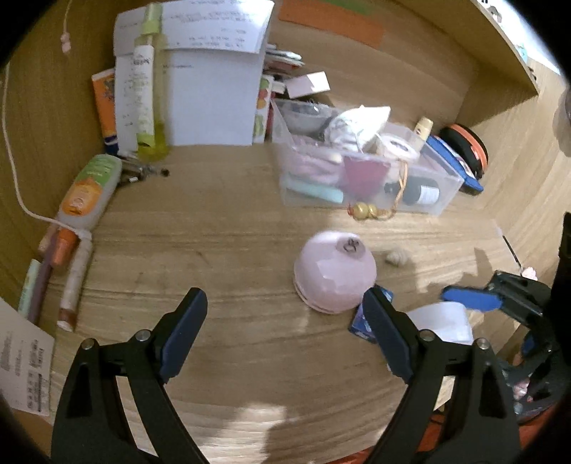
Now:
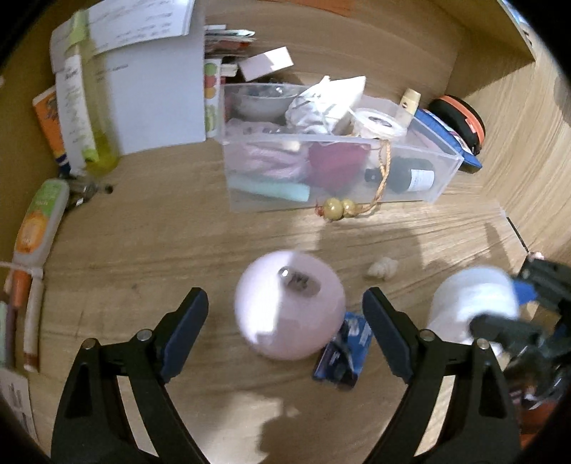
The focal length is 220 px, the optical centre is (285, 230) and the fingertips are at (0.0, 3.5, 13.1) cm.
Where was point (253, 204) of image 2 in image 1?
[300, 200]
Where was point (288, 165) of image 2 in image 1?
[329, 173]
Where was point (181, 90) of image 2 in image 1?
[238, 98]
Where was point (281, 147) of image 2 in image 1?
[328, 158]
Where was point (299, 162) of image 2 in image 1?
[338, 171]
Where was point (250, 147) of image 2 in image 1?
[304, 155]
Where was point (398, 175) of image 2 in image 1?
[410, 190]
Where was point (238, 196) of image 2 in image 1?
[289, 193]
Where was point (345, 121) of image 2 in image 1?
[371, 142]
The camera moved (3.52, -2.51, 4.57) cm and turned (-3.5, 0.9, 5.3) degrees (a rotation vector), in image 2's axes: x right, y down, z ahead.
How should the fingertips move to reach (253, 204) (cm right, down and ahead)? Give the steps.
In image 1: (300, 200)
Lens distortion: small
Corrected for the turn = (300, 200) rotated by (3.5, -0.9, -5.3) degrees = (293, 185)
Disparity in x = 293 - 253 = 40 px
Pixels from centre = 293 - 285 = 8 px
Depth = (focal length * move right - pixels from centre * move ahead) / disparity = (220 * 3.52 - 8 * 4.57) / 40 = (774.4 - 36.56) / 40 = 737.84 / 40 = 18.4 cm
Right of the camera = (x - centre x) * depth / focal length = (253 - 285) * 18.4 / 220 = -2.7 cm
Down from the camera = (y - centre y) * depth / focal length = (204 - 230) * 18.4 / 220 = -2.2 cm
Offset = (right, down, depth) - fingertips = (-2.7, -2.2, 18.4) - (0.0, 3.5, 13.1) = (-2.7, -5.7, 5.3) cm
Is that point where the fingertips would close? no
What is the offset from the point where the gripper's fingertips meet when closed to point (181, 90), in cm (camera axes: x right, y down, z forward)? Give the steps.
In image 1: (238, 98)
Lens distortion: too large to triangulate
Depth: about 19.6 cm
Right of the camera: about -12.2 cm
Down from the camera: about -16.3 cm
Offset = (right, down, depth) - fingertips = (-12.2, -16.3, 19.6) - (0.0, 3.5, 13.1) = (-12.2, -19.8, 6.5) cm
Is that point where the fingertips would close? no
